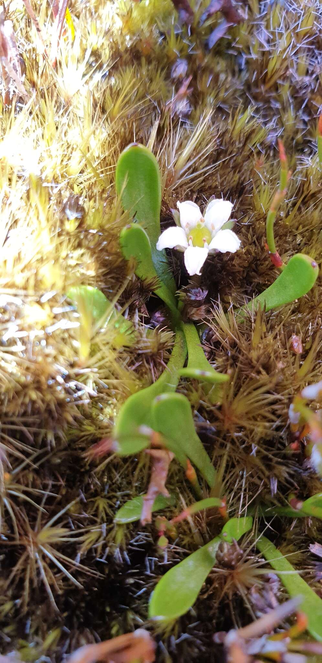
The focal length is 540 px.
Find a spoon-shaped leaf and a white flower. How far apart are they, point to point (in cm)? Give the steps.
Spoon-shaped leaf: at (143, 199), depth ≈ 6.4 cm
White flower: at (200, 233), depth ≈ 6.6 cm
Difference in the image plane ≈ 0.8 cm
Depth difference = 6.6 − 6.4 = 0.2 cm
Total distance = √(difference in the image plane² + depth difference²) = √(0.8² + 0.2²) = 0.8 cm
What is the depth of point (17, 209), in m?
0.060
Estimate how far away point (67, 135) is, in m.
0.068
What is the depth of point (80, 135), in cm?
6.6
